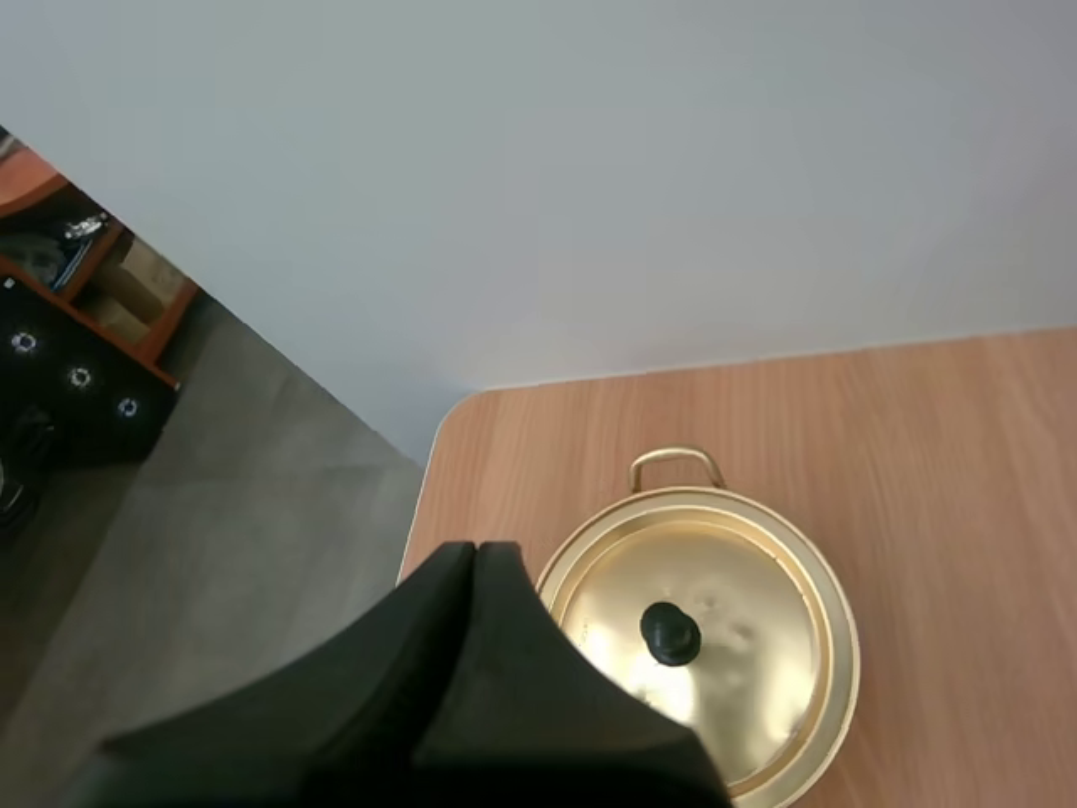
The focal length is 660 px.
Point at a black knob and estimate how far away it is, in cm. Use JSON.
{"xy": [672, 632], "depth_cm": 31.0}
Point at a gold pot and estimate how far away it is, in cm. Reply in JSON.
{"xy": [845, 647], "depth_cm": 30.4}
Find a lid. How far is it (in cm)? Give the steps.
Location: (749, 581)
Endpoints: (606, 509), (843, 741)
Size in pixels = √((843 - 606)² + (741 - 509)²) = 332 px
Real size ≈ 16.4 cm
Depth = focal length × real size / size in pixels = 660 × 16.4 / 332 = 32.6 cm
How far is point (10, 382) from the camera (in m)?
1.71
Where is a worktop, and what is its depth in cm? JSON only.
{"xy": [943, 457], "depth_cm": 40.5}
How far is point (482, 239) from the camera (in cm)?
41.9
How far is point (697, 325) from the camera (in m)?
0.47
